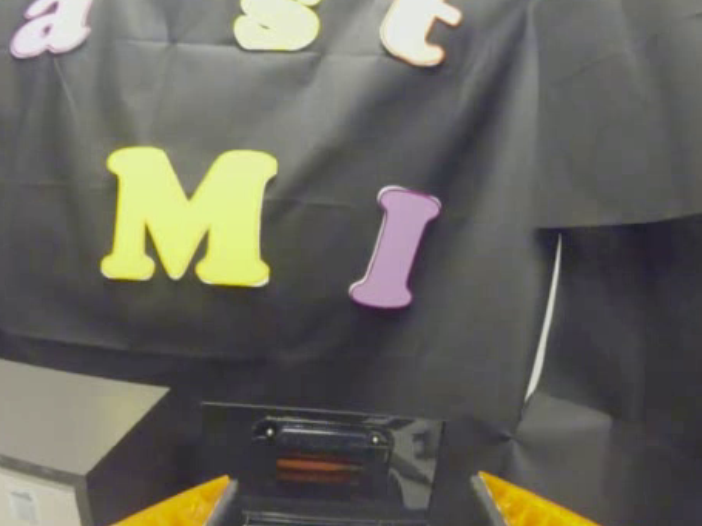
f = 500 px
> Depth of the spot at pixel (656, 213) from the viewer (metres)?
0.678 m
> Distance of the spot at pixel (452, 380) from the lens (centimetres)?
103.0 cm
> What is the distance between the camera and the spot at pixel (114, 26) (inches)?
36.3 in
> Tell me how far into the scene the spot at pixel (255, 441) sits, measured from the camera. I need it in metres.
0.635 m
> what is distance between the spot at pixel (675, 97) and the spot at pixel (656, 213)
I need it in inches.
9.0 in
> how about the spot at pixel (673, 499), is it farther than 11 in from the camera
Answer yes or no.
yes
